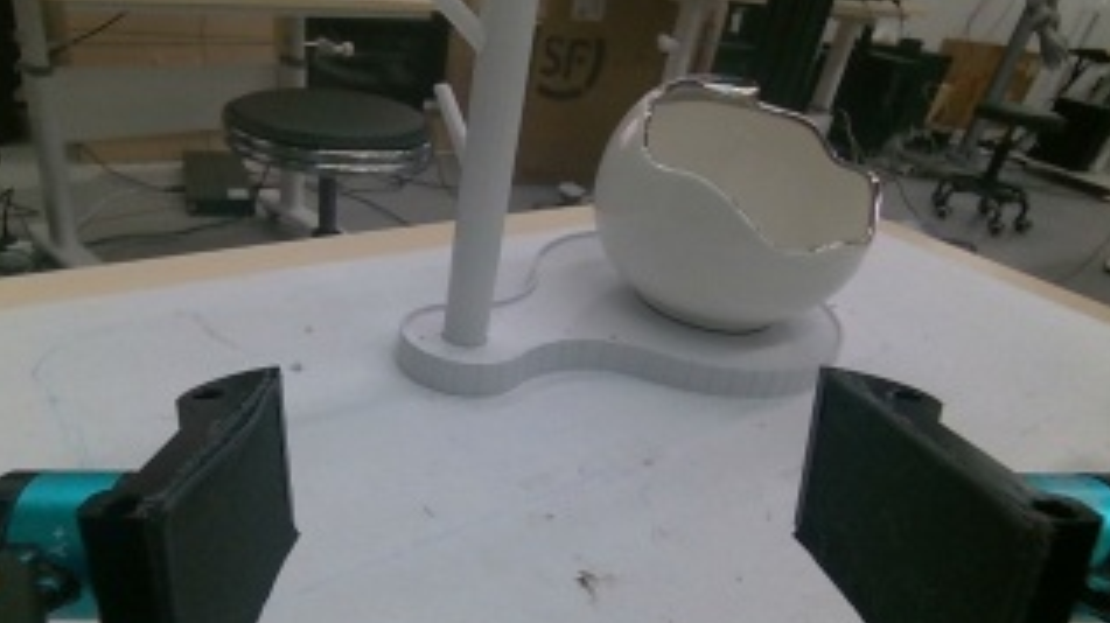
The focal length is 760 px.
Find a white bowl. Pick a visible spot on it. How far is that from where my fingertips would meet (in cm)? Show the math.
Where the fingertips would meet: pixel (544, 460), depth ≈ 11.4 cm
White bowl: pixel (733, 208), depth ≈ 32.0 cm
Forward = object depth - fingertip depth = 32.0 - 11.4 = 20.6 cm
Right of the fingertips ≈ 9.7 cm
Down from the fingertips ≈ -9.3 cm
Distance = √(forward² + right² + down²) = √(20.6² + 9.7² + (-9.3)²) = 24.6 cm
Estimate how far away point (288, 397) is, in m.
0.31
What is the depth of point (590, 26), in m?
2.37
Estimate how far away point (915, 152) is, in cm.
366.4
